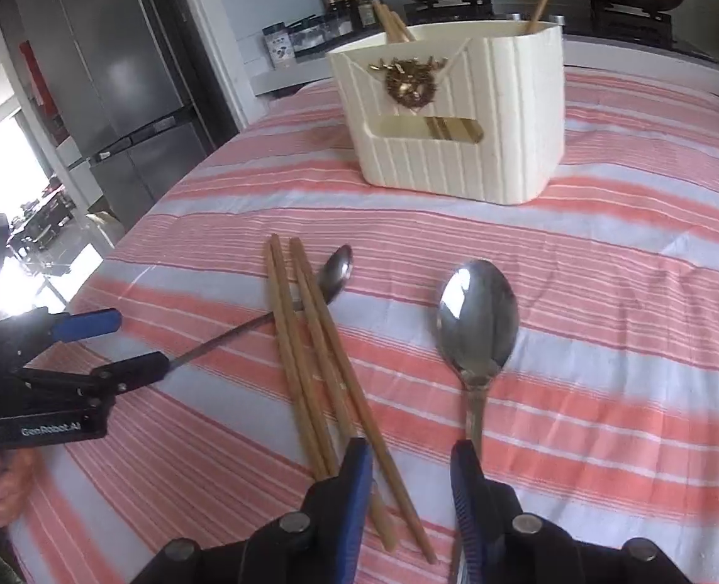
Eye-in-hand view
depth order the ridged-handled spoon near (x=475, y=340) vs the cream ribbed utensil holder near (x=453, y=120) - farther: The cream ribbed utensil holder.
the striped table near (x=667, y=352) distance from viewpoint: 14.8 cm.
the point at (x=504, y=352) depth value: 17.3 cm.
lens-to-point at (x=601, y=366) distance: 15.7 cm.
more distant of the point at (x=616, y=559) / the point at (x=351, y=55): The point at (x=351, y=55).
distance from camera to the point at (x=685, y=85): 40.8 cm.
